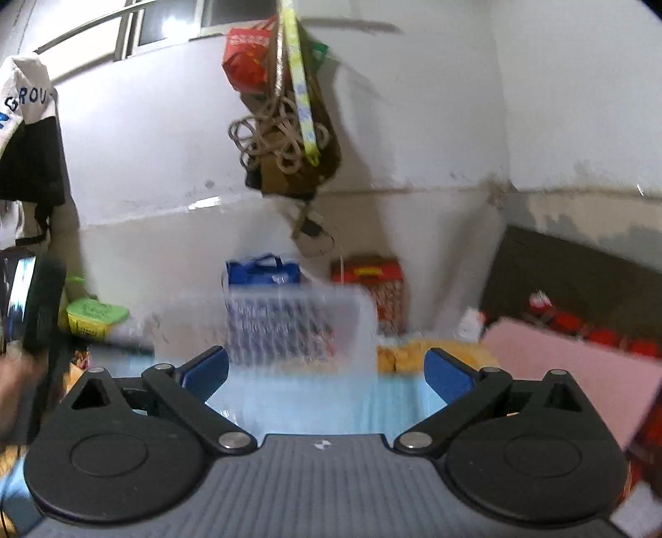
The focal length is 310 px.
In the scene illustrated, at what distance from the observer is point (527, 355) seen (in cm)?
65.3

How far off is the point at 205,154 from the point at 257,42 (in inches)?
16.55

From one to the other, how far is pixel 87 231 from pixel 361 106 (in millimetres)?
1145

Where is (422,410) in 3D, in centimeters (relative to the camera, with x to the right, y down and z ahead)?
(10.6, 14.6, 31.2)

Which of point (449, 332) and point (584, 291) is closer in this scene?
point (584, 291)

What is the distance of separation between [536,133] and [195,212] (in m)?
1.27

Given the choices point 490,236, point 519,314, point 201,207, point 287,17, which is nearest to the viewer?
point 287,17

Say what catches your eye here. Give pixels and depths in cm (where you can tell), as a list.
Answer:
- basket [301, 314]: 35.7 cm
- mat [323, 401]
- pink board [579, 372]: 49.9 cm

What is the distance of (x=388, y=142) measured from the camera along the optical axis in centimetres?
99.4

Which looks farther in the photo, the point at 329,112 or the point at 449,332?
the point at 449,332

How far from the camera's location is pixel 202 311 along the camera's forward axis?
1.221 feet

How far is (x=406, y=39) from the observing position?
884mm

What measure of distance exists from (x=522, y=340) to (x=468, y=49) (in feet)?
3.68

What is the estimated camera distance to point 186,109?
876 millimetres

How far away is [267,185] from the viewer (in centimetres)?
79.5

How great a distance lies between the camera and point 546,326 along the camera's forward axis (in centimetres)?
70.1

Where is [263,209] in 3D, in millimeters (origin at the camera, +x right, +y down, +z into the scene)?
(-217, -237, 1005)

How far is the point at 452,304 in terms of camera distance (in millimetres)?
1186
